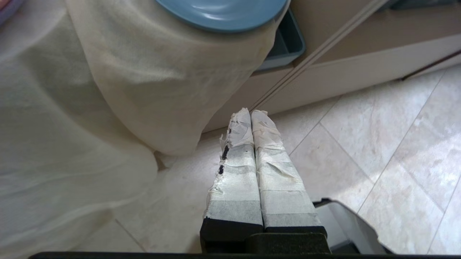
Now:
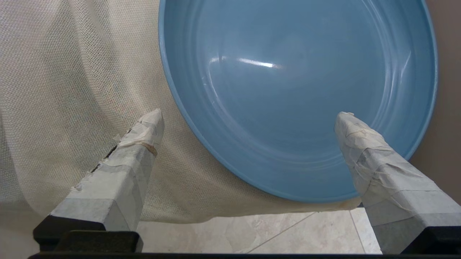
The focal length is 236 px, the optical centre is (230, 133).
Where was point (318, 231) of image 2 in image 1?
[309, 156]
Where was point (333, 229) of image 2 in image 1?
[321, 150]
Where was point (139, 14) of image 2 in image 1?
out of view
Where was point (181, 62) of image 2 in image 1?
out of view
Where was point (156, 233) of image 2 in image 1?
[178, 197]
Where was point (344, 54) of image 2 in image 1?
out of view
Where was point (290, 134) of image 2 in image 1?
[217, 10]
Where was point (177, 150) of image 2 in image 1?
[160, 27]
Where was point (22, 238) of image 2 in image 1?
[91, 134]
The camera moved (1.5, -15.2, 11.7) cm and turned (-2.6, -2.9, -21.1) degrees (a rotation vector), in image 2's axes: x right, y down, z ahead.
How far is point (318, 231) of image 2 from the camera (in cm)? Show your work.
Match in image 1: (309, 156)
Lens distortion: small
Without the rotation = (309, 156) rotated by (2.6, 2.9, 21.1) degrees = (310, 175)
Disparity in y = 175 - 231 = -56 px
Pixels from centre = 175 - 133 = 42 px
Depth = (focal length * move down - pixels from centre * move ahead) / disparity = (236 * (-15.2) - 42 * 11.7) / (-56) = (-3587.2 - 491.4) / (-56) = -4078.6 / (-56) = 72.8 cm
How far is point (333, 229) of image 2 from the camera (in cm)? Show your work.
Match in image 1: (321, 150)
Lens distortion: small
Without the rotation = (321, 150) rotated by (2.6, 2.9, 21.1) degrees = (324, 174)
Disparity in y = 174 - 229 = -55 px
Pixels from centre = 174 - 133 = 41 px
Depth = (focal length * move down - pixels from centre * move ahead) / disparity = (236 * (-15.2) - 41 * 11.7) / (-55) = (-3587.2 - 479.7) / (-55) = -4066.9 / (-55) = 73.9 cm
